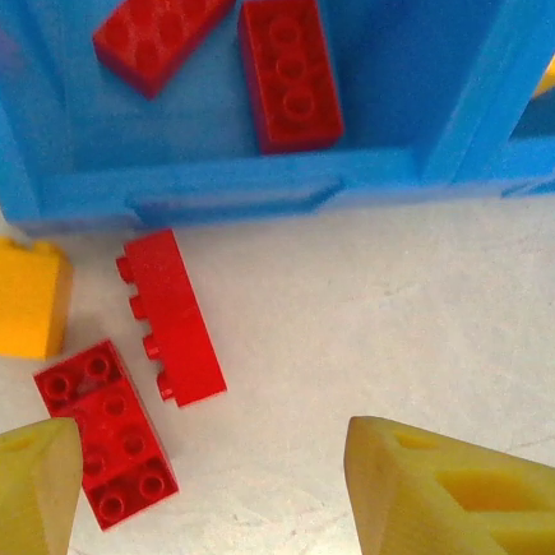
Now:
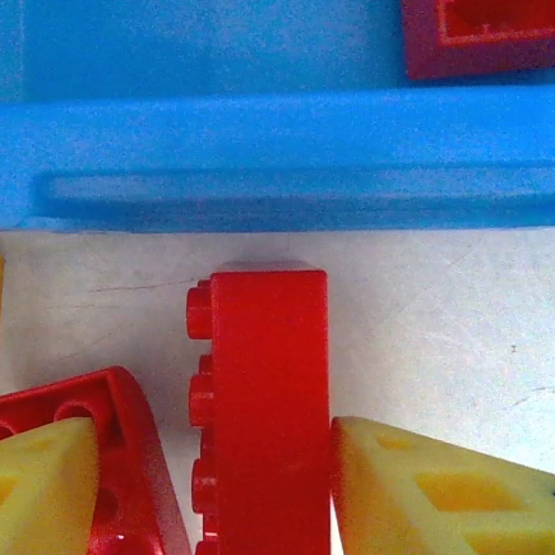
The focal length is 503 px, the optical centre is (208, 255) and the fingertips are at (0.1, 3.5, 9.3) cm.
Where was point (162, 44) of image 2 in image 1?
[142, 143]
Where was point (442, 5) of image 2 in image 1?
[268, 126]
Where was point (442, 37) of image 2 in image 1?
[270, 139]
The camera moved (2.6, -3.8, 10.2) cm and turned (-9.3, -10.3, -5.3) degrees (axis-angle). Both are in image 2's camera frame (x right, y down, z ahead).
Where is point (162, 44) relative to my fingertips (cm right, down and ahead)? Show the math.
In image 1: (142, 143)
Lens distortion: small
With the camera's turn undone = (142, 143) rotated by (9.3, 10.3, 5.3) degrees = (247, 52)
Disparity in x = 247 - 162 = 85 px
Pixels from centre = 247 - 208 = 39 px
Depth = (focal length * move right - pixels from centre * move ahead) / disparity = (503 * 2.6 - 39 * 10.2) / 85 = (1307.8 - 397.8) / 85 = 910 / 85 = 10.7 cm
Right of the camera = (x - centre x) * depth / focal length = (162 - 208) * 10.7 / 503 = -1.0 cm
Down from the camera = (y - centre y) * depth / focal length = (44 - 255) * 10.7 / 503 = -4.5 cm
From the fingertips = (right, down, depth) - fingertips = (-1.0, -4.5, 10.7) - (0.1, 3.5, 9.3) = (-1.1, -8.0, 1.4) cm
Between the fingers? no
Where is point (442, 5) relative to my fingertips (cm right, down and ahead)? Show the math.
In image 1: (268, 126)
Lens distortion: small
With the camera's turn undone = (268, 126) rotated by (9.3, 10.3, 5.3) degrees = (386, 38)
Disparity in x = 386 - 442 = -56 px
Pixels from centre = 386 - 208 = 178 px
Depth = (focal length * move right - pixels from centre * move ahead) / disparity = (503 * 2.6 - 178 * 10.2) / (-56) = (1307.8 - 1815.6) / (-56) = -507.8 / (-56) = 9.1 cm
Right of the camera = (x - centre x) * depth / focal length = (442 - 208) * 9.1 / 503 = 4.2 cm
Down from the camera = (y - centre y) * depth / focal length = (5 - 255) * 9.1 / 503 = -4.5 cm
From the fingertips = (right, down, depth) - fingertips = (4.2, -4.5, 9.1) - (0.1, 3.5, 9.3) = (4.1, -8.0, -0.2) cm
Between the fingers? no
